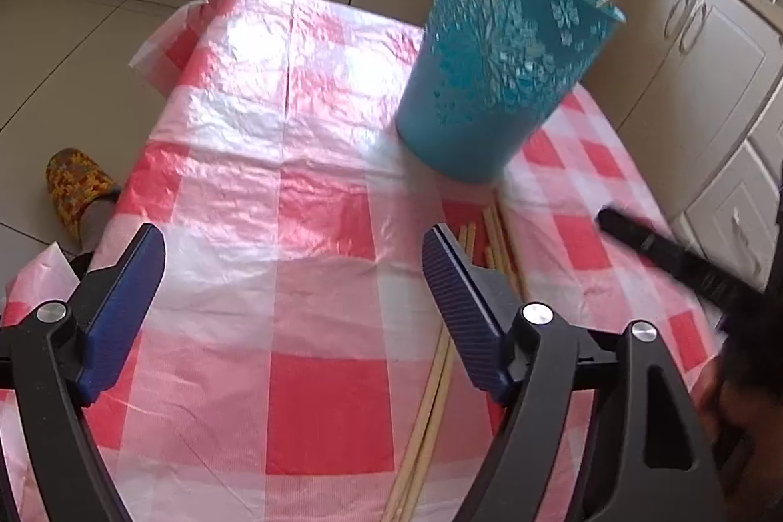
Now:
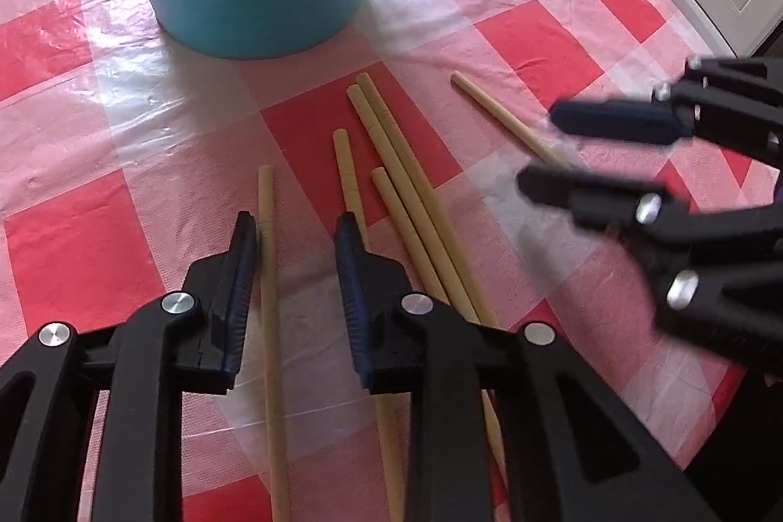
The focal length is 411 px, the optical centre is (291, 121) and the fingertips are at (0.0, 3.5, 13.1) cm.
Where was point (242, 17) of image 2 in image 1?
[455, 148]
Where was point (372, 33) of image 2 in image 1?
[500, 191]
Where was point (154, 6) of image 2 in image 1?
[399, 118]
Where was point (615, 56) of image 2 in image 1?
[620, 263]
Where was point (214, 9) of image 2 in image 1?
[444, 137]
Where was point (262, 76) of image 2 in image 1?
[444, 183]
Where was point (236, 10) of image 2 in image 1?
[455, 143]
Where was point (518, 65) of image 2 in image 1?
[567, 242]
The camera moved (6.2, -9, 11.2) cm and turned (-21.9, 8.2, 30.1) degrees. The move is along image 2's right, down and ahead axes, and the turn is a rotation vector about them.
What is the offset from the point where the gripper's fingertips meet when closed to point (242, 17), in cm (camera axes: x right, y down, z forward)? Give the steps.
Match in image 1: (455, 148)
Lens distortion: too large to triangulate
Depth by eye ≈ 14.4 cm
Right of the camera = (x - centre x) · depth / focal length = (242 - 291) · 14.4 / 411 = -1.7 cm
Down from the camera = (y - centre y) · depth / focal length = (17 - 121) · 14.4 / 411 = -3.6 cm
From the fingertips = (right, down, depth) - fingertips = (-1.7, -3.6, 14.4) - (0.0, 3.5, 13.1) = (-1.7, -7.1, 1.3) cm
Would closing now pinch that exact spot? no
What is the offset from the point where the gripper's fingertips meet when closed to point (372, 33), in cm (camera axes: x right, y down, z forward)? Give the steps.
Match in image 1: (500, 191)
Lens distortion: significant, but it mostly cancels in the depth
With the camera's turn undone = (500, 191) rotated by (21.9, -8.2, -30.1) degrees = (408, -61)
Parallax in y = -61 - 33 = -94 px
Pixels from centre = -61 - 121 = -182 px
Depth = (focal length · move down - pixels from centre · move ahead) / parallax = (411 · (-9) - (-182) · 11.2) / (-94) = (-3699 - (-2038.4)) / (-94) = -1660.6 / (-94) = 17.7 cm
Right of the camera ≈ 3.6 cm
Down from the camera ≈ -3.9 cm
From the fingertips = (right, down, depth) - fingertips = (3.6, -3.9, 17.7) - (0.0, 3.5, 13.1) = (3.6, -7.4, 4.6) cm
Would closing now pinch that exact spot? no
